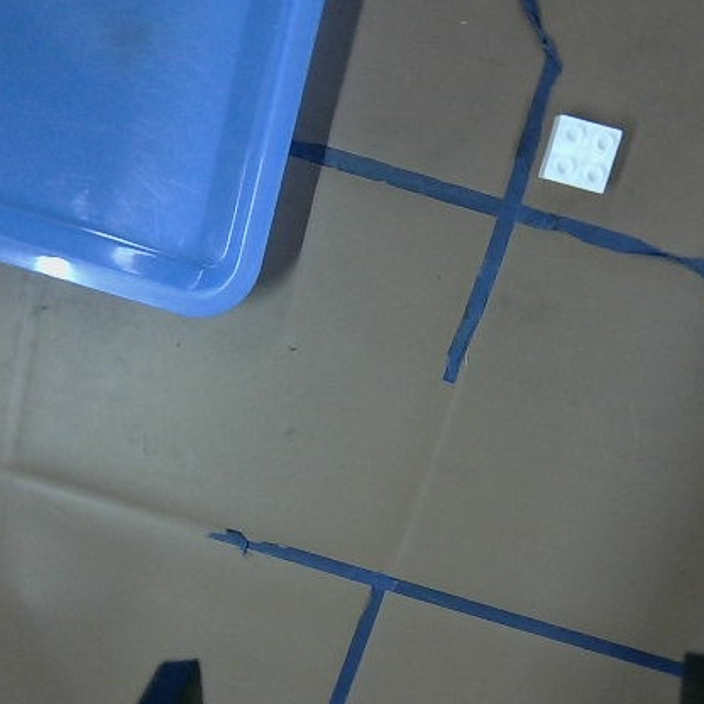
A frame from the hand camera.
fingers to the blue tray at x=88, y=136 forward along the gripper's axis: 0.284 m.
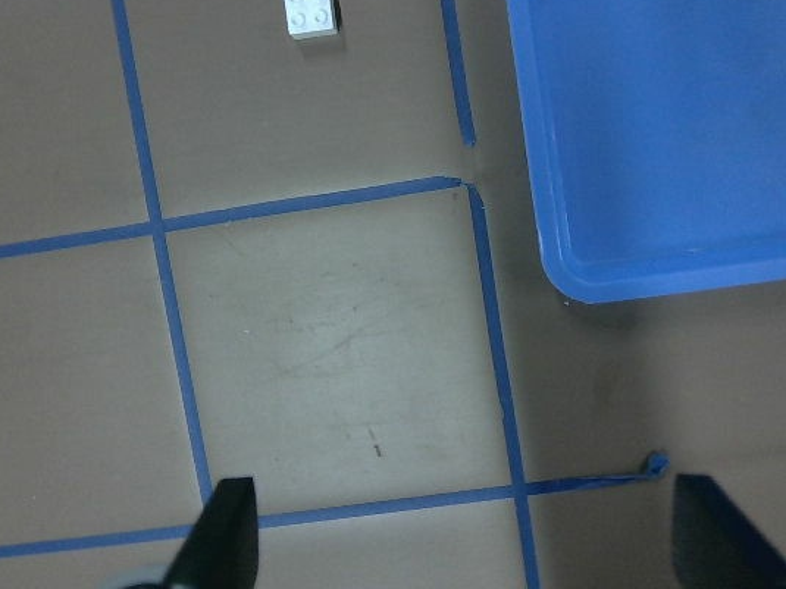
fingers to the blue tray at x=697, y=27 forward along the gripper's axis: 0.335 m.
